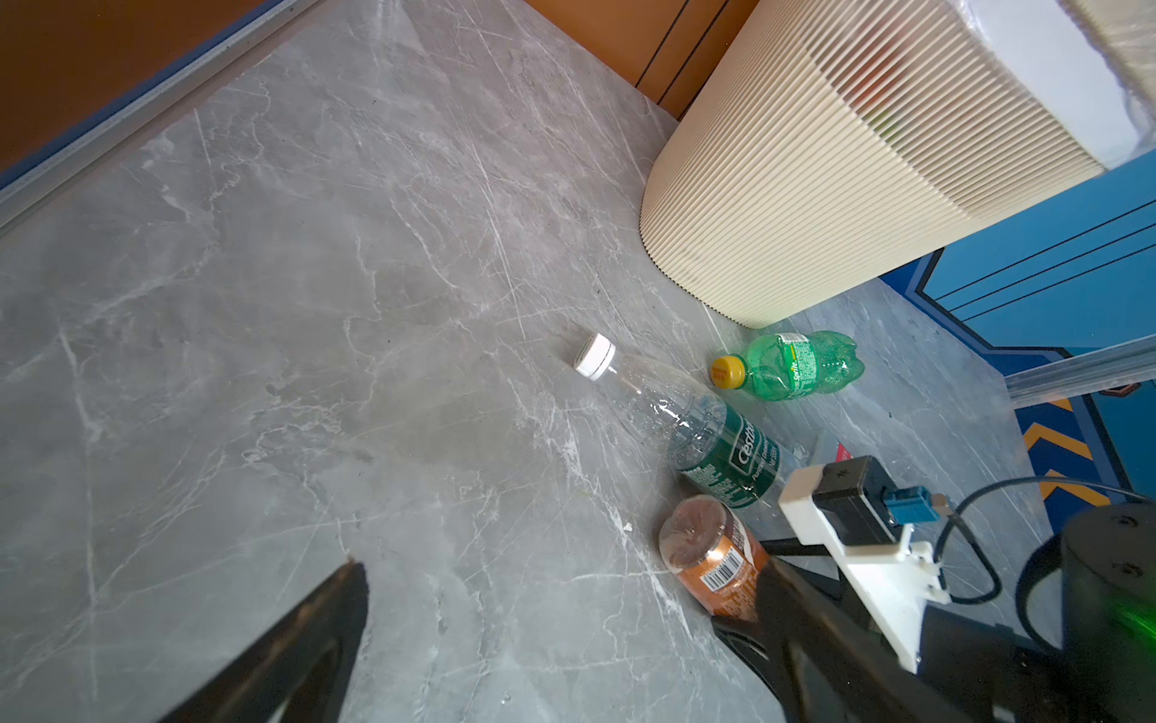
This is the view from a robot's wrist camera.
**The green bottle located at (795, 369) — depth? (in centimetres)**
38.2 cm.

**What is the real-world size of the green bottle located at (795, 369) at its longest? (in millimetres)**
151 mm.

